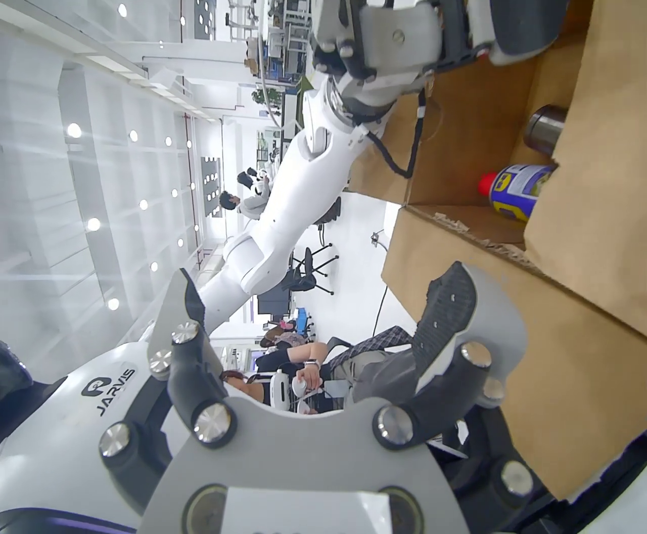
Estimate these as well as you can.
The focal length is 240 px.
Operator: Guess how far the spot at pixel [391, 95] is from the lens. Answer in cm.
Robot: 19.4 cm
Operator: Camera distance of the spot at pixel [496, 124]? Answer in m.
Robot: 0.309 m
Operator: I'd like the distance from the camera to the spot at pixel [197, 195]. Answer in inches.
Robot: 270.9 in
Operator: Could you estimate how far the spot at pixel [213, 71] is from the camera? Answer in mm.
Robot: 5078 mm
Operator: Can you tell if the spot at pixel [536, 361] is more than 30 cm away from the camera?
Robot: No
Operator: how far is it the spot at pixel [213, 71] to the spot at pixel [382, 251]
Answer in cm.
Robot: 576.4 cm
